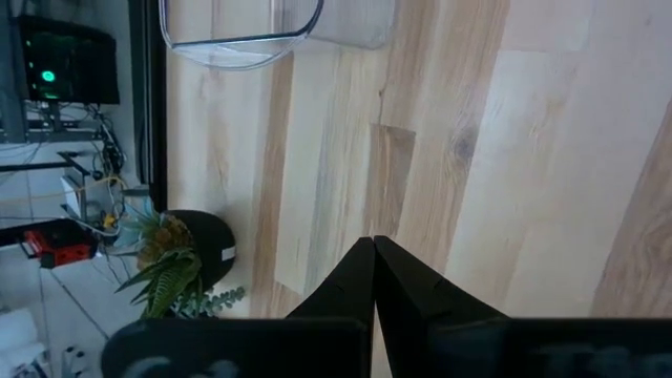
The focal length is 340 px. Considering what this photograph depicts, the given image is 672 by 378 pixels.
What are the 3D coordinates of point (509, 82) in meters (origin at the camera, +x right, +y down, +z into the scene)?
(0.106, -0.069, 0.211)

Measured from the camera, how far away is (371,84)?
0.880ft

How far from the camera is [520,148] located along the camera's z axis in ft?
0.70

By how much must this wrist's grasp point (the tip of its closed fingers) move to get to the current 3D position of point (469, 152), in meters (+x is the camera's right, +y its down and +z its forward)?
(0.079, -0.046, 0.122)

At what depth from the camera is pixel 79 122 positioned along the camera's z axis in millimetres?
2753

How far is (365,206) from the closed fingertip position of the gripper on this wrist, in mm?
180

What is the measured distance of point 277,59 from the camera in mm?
319

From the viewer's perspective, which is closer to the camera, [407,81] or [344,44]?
[407,81]

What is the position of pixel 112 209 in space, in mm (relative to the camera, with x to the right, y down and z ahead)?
(-1923, 146, 2864)

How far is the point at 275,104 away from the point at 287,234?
132mm

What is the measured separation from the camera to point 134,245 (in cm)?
33.3

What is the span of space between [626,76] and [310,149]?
227 mm

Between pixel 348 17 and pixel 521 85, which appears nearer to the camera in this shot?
pixel 521 85

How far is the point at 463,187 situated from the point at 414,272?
0.18 meters

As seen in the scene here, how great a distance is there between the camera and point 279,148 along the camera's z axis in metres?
0.34

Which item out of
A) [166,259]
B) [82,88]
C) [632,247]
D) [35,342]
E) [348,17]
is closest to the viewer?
[632,247]

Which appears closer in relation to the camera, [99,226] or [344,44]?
[344,44]

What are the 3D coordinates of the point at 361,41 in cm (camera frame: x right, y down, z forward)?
(1.8, -11.9, 26.7)

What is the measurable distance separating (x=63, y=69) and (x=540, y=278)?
2.89 metres

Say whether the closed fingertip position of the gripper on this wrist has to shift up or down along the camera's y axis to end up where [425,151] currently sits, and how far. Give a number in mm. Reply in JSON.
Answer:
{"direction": "up", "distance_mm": 49}

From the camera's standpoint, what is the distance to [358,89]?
276mm

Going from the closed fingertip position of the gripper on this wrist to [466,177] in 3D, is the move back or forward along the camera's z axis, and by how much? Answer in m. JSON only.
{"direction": "forward", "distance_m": 0.126}

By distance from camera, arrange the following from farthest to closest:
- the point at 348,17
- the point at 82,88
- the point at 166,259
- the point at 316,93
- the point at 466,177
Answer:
1. the point at 82,88
2. the point at 166,259
3. the point at 316,93
4. the point at 348,17
5. the point at 466,177

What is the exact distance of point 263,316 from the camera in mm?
401

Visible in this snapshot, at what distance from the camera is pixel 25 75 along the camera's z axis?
209.1cm

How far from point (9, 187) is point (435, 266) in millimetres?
3856

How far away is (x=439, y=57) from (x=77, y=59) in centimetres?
278.7
